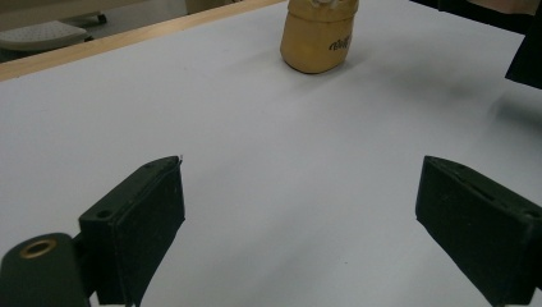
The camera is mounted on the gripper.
**Estimate how far from the lens the point at <362, 225> is. I need it in cm. Return JSON.**
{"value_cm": 19.2}

**please estimate depth for the point at <308, 106>
I need it in cm. Return JSON.**
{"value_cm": 28.2}

**depth check: the point at <88, 155> beyond the point at <322, 267>? Return JSON.**
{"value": true}

**How far off is the point at <147, 264> from whoever took this picture? I need it in cm. Return JSON.**
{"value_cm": 7.3}

**Work out how far the point at <390, 201> is from the camera's viewpoint. I need it in cm. Return JSON.**
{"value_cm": 20.6}

**Find the depth of the point at <166, 189>. I need it in cm. Return JSON.**
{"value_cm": 8.3}

